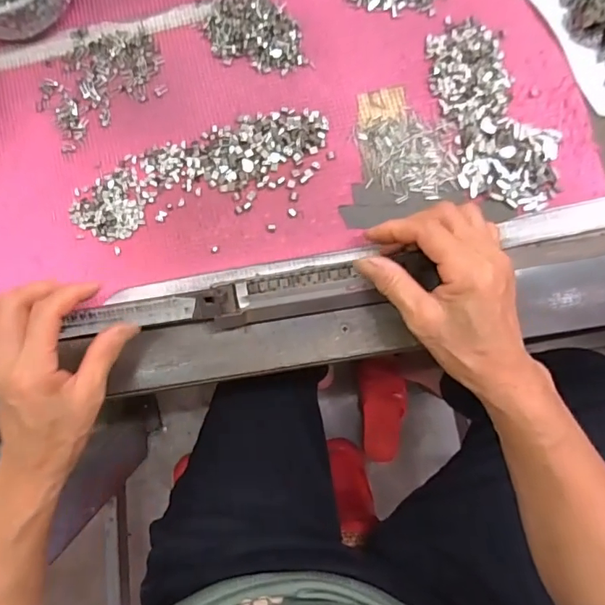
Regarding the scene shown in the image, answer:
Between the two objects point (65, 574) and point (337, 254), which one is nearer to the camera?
point (337, 254)

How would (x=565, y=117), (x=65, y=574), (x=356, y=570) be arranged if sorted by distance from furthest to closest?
(x=65, y=574) > (x=356, y=570) > (x=565, y=117)

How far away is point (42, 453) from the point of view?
28.2cm

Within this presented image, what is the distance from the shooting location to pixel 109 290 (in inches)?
13.85

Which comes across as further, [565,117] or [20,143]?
[565,117]

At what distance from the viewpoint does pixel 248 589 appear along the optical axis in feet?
1.349

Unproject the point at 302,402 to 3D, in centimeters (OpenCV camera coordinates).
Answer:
(-0.5, 12.4, 59.9)

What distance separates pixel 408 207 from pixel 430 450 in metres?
0.729

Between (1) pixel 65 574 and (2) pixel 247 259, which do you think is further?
(1) pixel 65 574

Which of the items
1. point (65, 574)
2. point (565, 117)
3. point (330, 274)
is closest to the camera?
point (330, 274)

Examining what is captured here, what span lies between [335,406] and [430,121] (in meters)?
0.748

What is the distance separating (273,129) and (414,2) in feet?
0.487

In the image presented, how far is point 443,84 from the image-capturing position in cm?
39.9

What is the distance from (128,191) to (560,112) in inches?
12.82

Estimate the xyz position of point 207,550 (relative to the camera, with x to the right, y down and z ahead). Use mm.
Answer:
(-98, 253, 473)

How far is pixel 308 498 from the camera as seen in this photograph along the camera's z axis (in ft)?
1.822

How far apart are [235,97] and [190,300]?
0.167 m

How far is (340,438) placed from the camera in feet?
3.397

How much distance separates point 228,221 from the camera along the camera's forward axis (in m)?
0.370

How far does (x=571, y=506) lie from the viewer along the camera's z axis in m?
0.330

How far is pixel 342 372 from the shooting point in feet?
3.448

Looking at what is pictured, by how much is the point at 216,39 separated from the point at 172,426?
2.662 feet

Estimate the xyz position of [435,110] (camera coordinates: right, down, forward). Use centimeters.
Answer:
(9.4, -14.2, 39.6)
